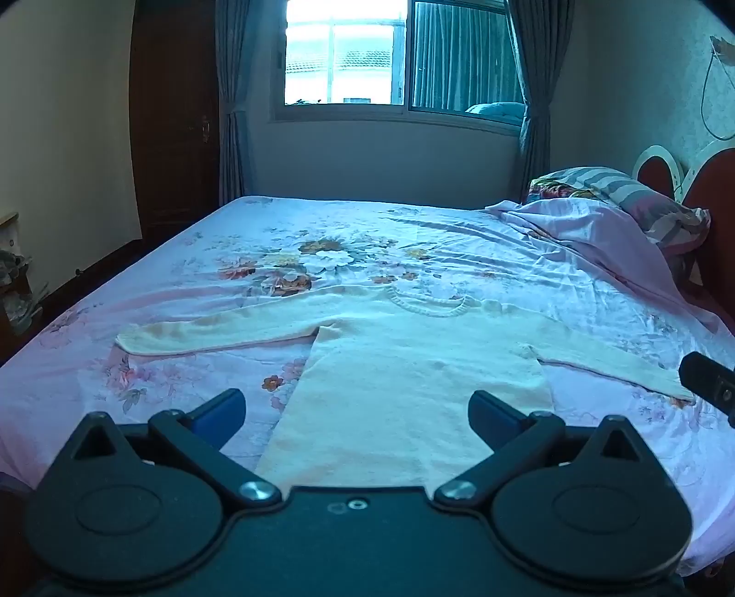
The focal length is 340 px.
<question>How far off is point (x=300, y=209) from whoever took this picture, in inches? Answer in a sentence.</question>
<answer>It's about 51.7 inches away.</answer>
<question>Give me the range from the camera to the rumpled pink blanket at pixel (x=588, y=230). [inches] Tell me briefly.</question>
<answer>Looks like 33.6 inches.</answer>
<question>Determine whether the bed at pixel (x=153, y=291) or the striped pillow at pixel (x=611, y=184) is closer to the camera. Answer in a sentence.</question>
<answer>It looks like the bed is nearer.</answer>
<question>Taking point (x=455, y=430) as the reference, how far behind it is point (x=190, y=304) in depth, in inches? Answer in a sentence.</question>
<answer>My estimate is 10.0 inches.</answer>
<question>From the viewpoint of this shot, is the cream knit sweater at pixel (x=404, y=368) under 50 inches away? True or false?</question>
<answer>true</answer>
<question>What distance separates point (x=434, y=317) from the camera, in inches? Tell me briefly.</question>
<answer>24.6 inches, roughly.</answer>
